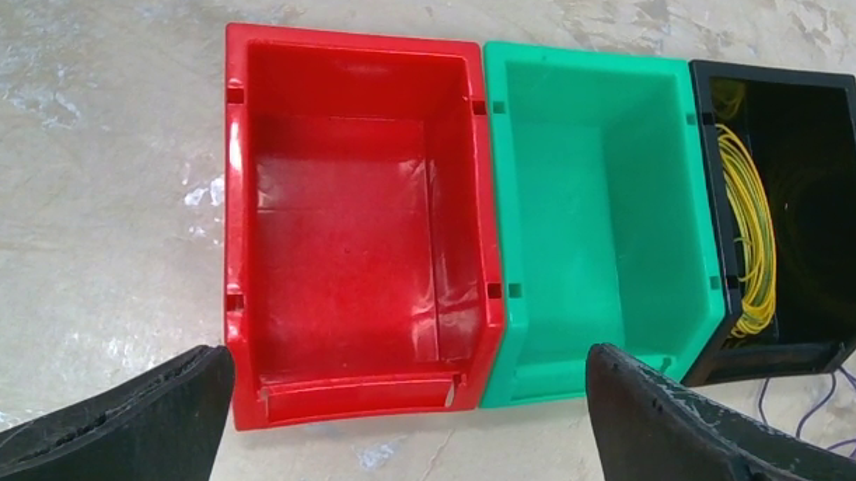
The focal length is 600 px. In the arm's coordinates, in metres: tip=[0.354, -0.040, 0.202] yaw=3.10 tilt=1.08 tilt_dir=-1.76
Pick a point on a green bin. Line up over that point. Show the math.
Green bin: at (612, 275)
Spot straight below the gripper: (335, 377)
Gap right in the picture ~ 0.175 m
Gap up in the picture ~ 0.066 m
Picture right, in the arm's axes = (cos(yaw), sin(yaw)) = (cos(3.10), sin(3.10)) = (-0.999, 0.042)
Picture up, in the arm's axes = (-sin(yaw), cos(yaw)) = (-0.042, -0.999)
Move = gap right * picture right + gap up * picture up = 0.175 * (-0.999, 0.042) + 0.066 * (-0.042, -0.999) = (-0.178, -0.059) m
New position = tip + move = (0.354, -0.040) + (-0.178, -0.059) = (0.176, -0.099) m
Distance to move = sqrt((-0.178)**2 + (-0.059)**2) = 0.188 m
Lined up before the move (within 0.02 m)? 0.188 >= 0.02, so no
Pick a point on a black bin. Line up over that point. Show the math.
Black bin: at (793, 110)
Spot straight below the gripper: (335, 377)
Gap right in the picture ~ 0.282 m
Gap up in the picture ~ 0.172 m
Picture right, in the arm's axes = (cos(yaw), sin(yaw)) = (cos(3.10), sin(3.10)) = (-0.999, 0.042)
Picture up, in the arm's axes = (-sin(yaw), cos(yaw)) = (-0.042, -0.999)
Move = gap right * picture right + gap up * picture up = 0.282 * (-0.999, 0.042) + 0.172 * (-0.042, -0.999) = (-0.289, -0.160) m
New position = tip + move = (0.354, -0.040) + (-0.289, -0.160) = (0.065, -0.200) m
Distance to move = sqrt((-0.289)**2 + (-0.160)**2) = 0.330 m
Lined up before the move (within 0.02 m)? 0.330 >= 0.02, so no
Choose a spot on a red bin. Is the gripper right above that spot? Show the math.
Red bin: at (364, 278)
Spot straight below the gripper: (335, 377)
Gap right in the picture ~ 0.019 m
Gap up in the picture ~ 0.056 m
Picture right, in the arm's axes = (cos(yaw), sin(yaw)) = (cos(3.10), sin(3.10)) = (-0.999, 0.042)
Picture up, in the arm's axes = (-sin(yaw), cos(yaw)) = (-0.042, -0.999)
Move = gap right * picture right + gap up * picture up = 0.019 * (-0.999, 0.042) + 0.056 * (-0.042, -0.999) = (-0.021, -0.055) m
New position = tip + move = (0.354, -0.040) + (-0.021, -0.055) = (0.333, -0.095) m
Distance to move = sqrt((-0.021)**2 + (-0.055)**2) = 0.059 m
Lined up (within 0.02 m)? 0.059 >= 0.02, so no
